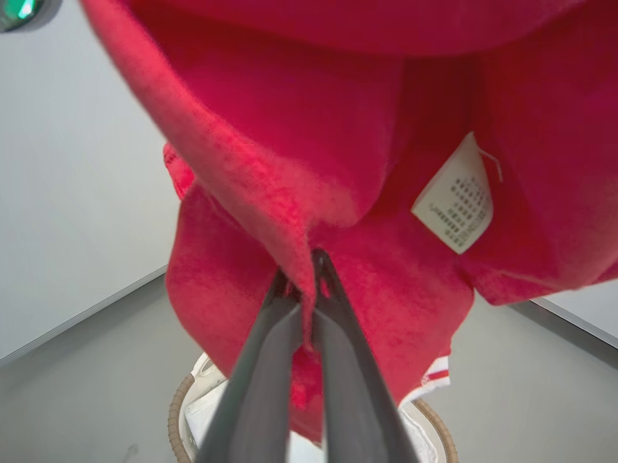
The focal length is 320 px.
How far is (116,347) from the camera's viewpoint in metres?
0.555

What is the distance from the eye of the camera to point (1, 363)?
0.453m

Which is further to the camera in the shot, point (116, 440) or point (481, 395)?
point (481, 395)

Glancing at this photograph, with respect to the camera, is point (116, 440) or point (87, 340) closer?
point (116, 440)

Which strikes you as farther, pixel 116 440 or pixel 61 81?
pixel 116 440

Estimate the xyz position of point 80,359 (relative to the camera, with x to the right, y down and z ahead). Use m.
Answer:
(-0.404, 0.228, 0.531)

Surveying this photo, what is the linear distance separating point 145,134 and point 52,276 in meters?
0.260

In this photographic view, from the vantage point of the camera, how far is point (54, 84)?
34.6 cm

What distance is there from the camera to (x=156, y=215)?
53.9 centimetres

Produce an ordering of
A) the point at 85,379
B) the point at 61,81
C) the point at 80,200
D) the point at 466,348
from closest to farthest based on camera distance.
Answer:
the point at 61,81, the point at 80,200, the point at 85,379, the point at 466,348

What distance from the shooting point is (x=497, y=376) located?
0.566m

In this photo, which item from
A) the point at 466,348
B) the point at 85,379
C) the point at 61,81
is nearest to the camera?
the point at 61,81

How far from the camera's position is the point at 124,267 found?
0.542 metres

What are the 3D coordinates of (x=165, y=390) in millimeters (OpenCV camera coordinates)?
(-236, 263, 505)

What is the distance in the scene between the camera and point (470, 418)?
509 millimetres

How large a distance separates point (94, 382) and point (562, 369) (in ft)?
2.726

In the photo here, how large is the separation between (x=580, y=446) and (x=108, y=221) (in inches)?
32.25

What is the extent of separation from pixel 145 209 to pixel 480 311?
68.0 cm

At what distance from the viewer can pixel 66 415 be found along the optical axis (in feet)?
1.504

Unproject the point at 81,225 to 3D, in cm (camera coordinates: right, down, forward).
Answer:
(-34.0, -0.9, 45.0)

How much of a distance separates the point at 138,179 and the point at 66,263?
16.8 cm

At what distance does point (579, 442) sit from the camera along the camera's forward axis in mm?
490

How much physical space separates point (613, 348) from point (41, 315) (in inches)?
37.14
